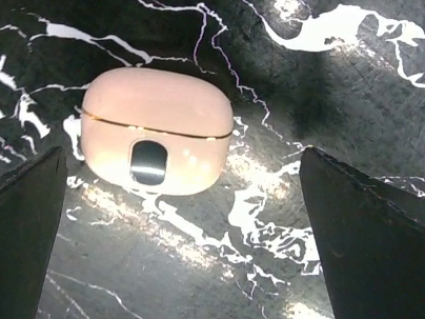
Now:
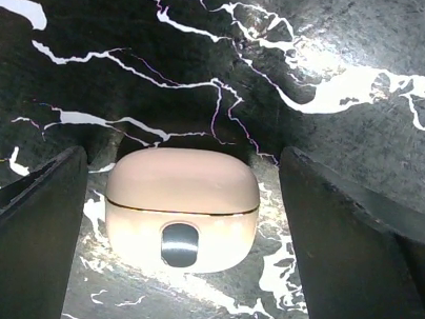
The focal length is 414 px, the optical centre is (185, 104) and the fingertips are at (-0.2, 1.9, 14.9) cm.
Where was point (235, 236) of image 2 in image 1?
[204, 160]
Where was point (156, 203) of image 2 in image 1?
[129, 118]
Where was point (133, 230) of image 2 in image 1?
[104, 142]
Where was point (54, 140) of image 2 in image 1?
[40, 52]
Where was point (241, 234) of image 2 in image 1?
[211, 159]
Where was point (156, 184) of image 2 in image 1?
[132, 100]
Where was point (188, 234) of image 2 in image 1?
[158, 152]
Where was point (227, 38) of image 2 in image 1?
out of view
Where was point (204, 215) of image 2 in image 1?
[175, 135]
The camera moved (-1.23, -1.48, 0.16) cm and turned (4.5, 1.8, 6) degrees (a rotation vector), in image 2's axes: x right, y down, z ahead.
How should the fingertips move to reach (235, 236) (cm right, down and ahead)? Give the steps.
Same point in image 1: (204, 160)
Lens distortion: small
Corrected for the turn = (204, 160) rotated by (-4.5, -1.8, -6) degrees = (199, 192)
Parallax in y = 192 - 236 = -44 px
Pixels from centre = 192 - 104 = 88 px
Depth = (focal length * move down - pixels from centre * move ahead) / parallax = (414 * (-1.48) - 88 * 0.16) / (-44) = (-612.72 - 14.08) / (-44) = -626.8 / (-44) = 14.2 cm
Right of the camera = (x - centre x) * depth / focal length = (235 - 185) * 14.2 / 414 = 1.7 cm
Down from the camera = (y - centre y) * depth / focal length = (236 - 104) * 14.2 / 414 = 4.5 cm
From the fingertips = (right, down, depth) - fingertips = (1.7, 4.5, 14.2) - (-0.2, 1.9, 14.9) = (1.9, 2.6, -0.7) cm
Between the fingers? maybe
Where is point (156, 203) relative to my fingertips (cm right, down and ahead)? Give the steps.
Same point in image 1: (129, 118)
Lens distortion: small
Corrected for the turn = (129, 118) rotated by (-4.5, -1.8, -6) degrees = (119, 157)
Parallax in y = 157 - 203 = -46 px
Pixels from centre = 157 - 104 = 53 px
Depth = (focal length * move down - pixels from centre * move ahead) / parallax = (414 * (-1.48) - 53 * 0.16) / (-46) = (-612.72 - 8.48) / (-46) = -621.2 / (-46) = 13.5 cm
Right of the camera = (x - centre x) * depth / focal length = (156 - 185) * 13.5 / 414 = -0.9 cm
Down from the camera = (y - centre y) * depth / focal length = (203 - 104) * 13.5 / 414 = 3.2 cm
From the fingertips = (right, down, depth) - fingertips = (-0.9, 3.2, 13.5) - (-0.2, 1.9, 14.9) = (-0.7, 1.3, -1.4) cm
Between the fingers? yes
